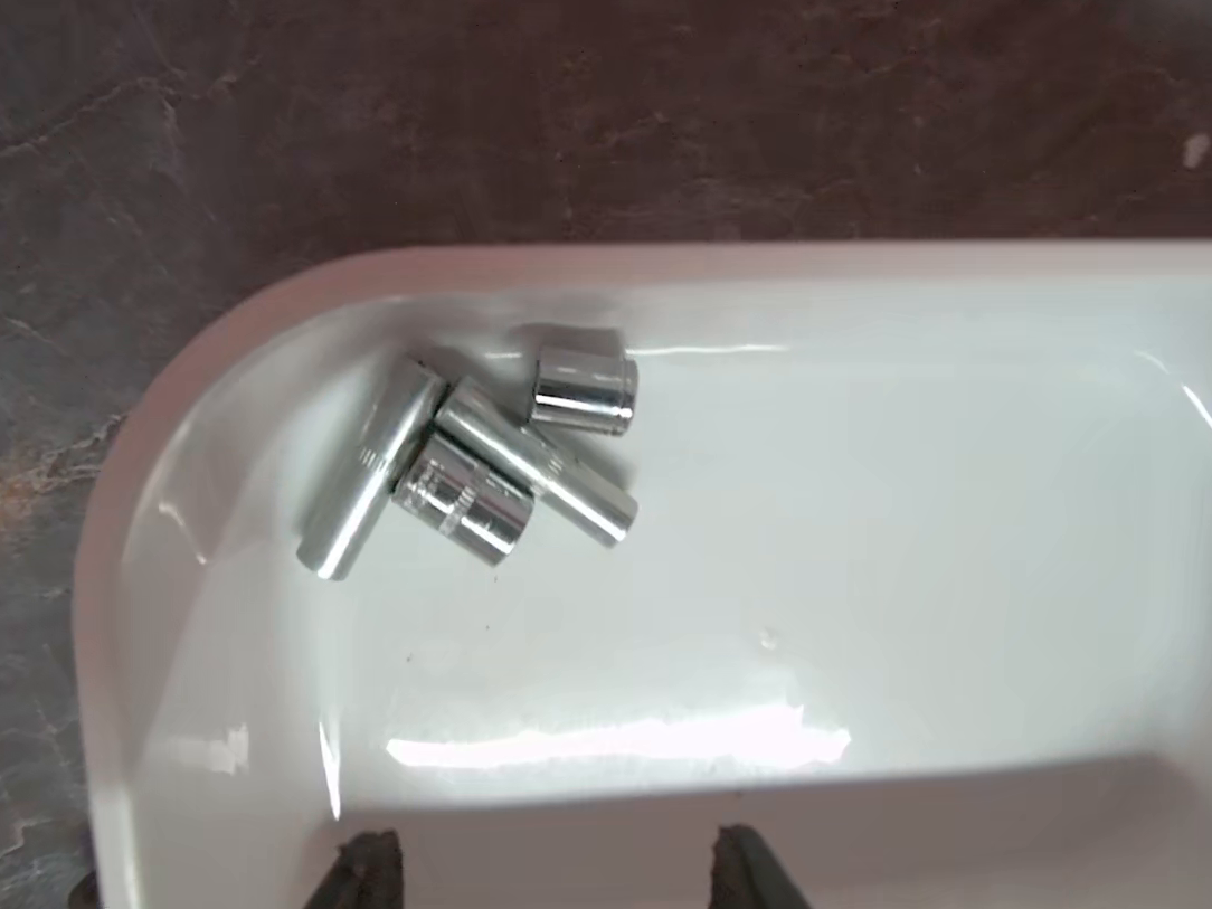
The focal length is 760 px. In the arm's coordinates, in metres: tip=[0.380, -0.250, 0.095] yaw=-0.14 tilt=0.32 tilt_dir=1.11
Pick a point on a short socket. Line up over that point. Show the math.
Short socket: pixel (475, 508)
Going straight down, the gripper lands at: (519, 615)
Error right in the image: about -0.009 m
Error up in the image: about 0.027 m
Image right, in the arm's axes = (cos(yaw), sin(yaw)) = (cos(-0.14), sin(-0.14)) = (0.990, -0.140)
Image up, in the arm's axes = (-sin(yaw), cos(yaw)) = (0.140, 0.990)
Move = error right * image right + error up * image up = -0.009 * (0.990, -0.140) + 0.027 * (0.140, 0.990) = (-0.005, 0.028) m
New position = tip + move = (0.380, -0.250) + (-0.005, 0.028) = (0.375, -0.222) m
Length of the move = sqrt((-0.005)^2 + 0.028^2) = 0.028 m
Lined up before the move (within 0.02 m)? 0.028 >= 0.02, so no
